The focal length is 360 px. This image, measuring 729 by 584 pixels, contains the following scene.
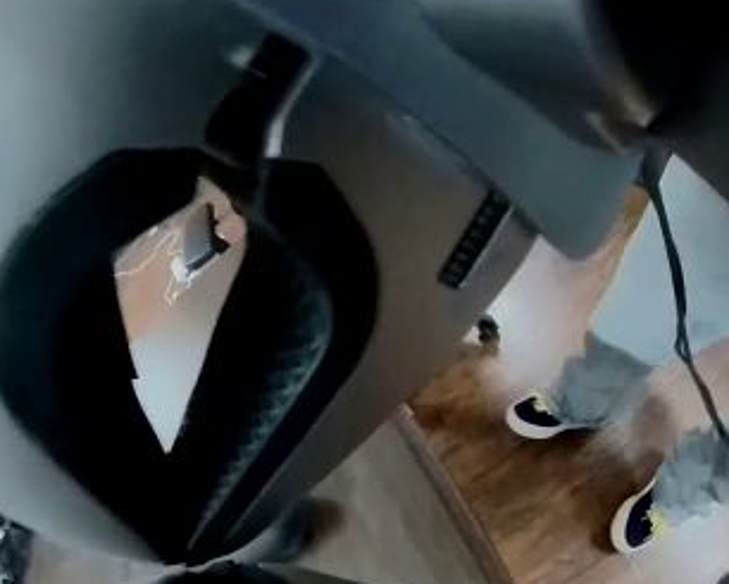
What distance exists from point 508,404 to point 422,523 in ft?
2.638

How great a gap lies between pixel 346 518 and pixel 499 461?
2.460ft

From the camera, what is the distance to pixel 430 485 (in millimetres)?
264

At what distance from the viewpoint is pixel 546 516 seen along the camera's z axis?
76.2 cm

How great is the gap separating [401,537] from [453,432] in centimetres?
77.6

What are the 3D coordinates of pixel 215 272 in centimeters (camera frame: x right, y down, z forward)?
(-24.1, -3.9, 56.5)

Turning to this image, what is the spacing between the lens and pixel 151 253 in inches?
103.47

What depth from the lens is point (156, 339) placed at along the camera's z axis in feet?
1.709

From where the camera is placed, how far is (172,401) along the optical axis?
0.415m

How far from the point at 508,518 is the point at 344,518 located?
729 mm

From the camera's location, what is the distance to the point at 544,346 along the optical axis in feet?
3.355

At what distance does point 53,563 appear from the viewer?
0.308m

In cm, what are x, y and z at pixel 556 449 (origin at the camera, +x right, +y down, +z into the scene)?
(49.4, 35.6, 84.8)

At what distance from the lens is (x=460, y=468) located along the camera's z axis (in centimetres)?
89.2

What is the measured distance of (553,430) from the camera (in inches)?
34.55

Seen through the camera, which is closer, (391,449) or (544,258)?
(391,449)

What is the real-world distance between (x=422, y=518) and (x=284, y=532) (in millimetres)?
120

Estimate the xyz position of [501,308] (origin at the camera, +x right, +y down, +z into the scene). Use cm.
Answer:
(41.9, 4.2, 114.8)

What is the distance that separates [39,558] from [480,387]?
1.113m
